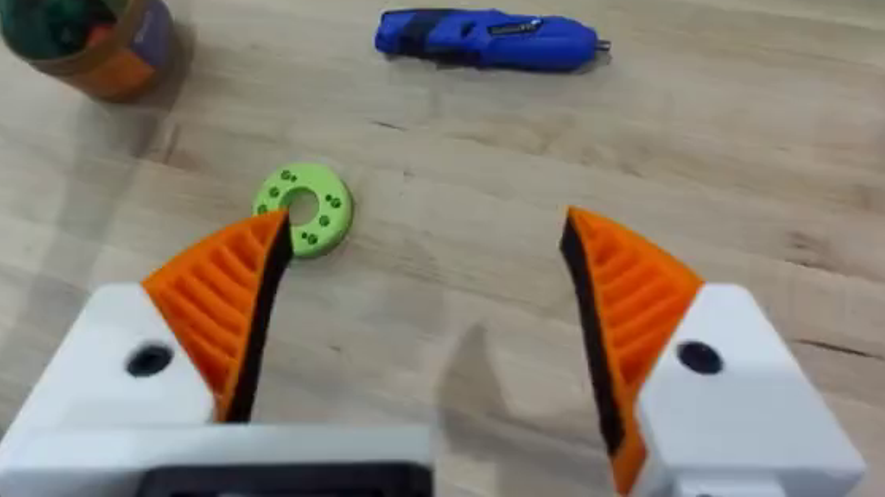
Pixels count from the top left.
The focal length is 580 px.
- true distance the bright blue pen-shaped screwdriver at [486, 38] to the wooden desk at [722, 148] (cm): 22.7
- the bright blue pen-shaped screwdriver measured width (cm): 5.1
- length (the bright blue pen-shaped screwdriver) (cm): 21.6
